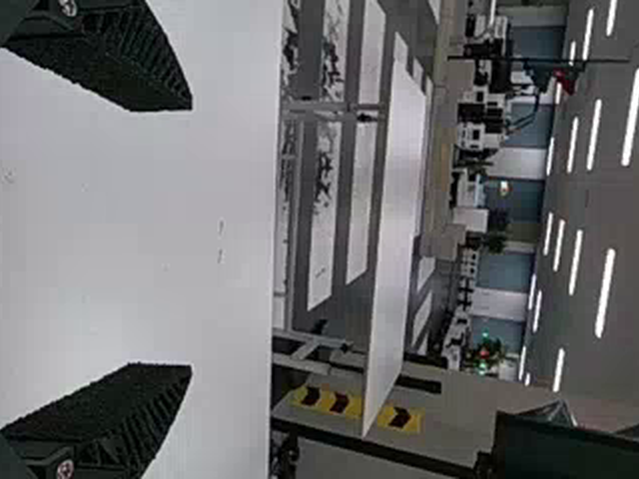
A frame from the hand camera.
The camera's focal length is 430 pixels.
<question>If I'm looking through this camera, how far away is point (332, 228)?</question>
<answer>approximately 3.02 meters</answer>
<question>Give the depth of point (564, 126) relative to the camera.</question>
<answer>approximately 9.55 meters</answer>
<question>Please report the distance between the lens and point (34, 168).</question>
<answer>approximately 0.33 meters</answer>
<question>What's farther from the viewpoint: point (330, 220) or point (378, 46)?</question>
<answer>point (378, 46)</answer>
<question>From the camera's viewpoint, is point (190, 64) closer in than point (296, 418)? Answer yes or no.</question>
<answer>yes</answer>
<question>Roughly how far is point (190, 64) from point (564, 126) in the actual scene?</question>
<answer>approximately 11.04 meters</answer>
